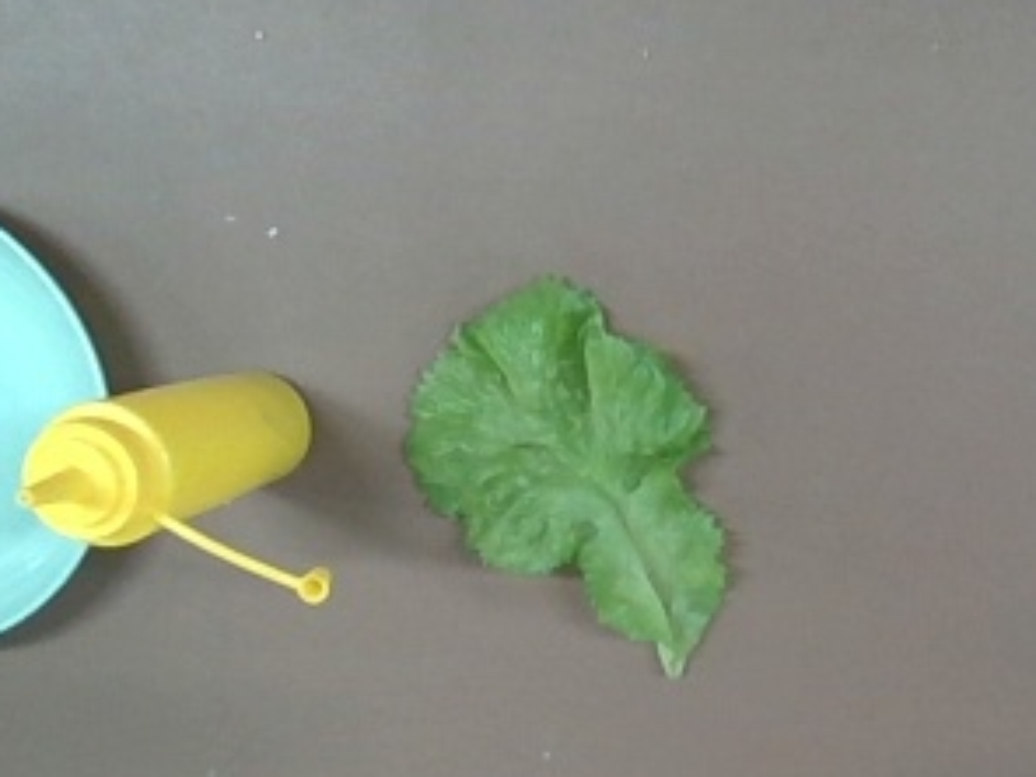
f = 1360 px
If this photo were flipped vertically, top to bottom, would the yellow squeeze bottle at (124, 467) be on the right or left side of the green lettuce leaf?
Left.

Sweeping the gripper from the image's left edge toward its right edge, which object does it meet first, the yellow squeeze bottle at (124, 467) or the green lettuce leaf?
The yellow squeeze bottle.

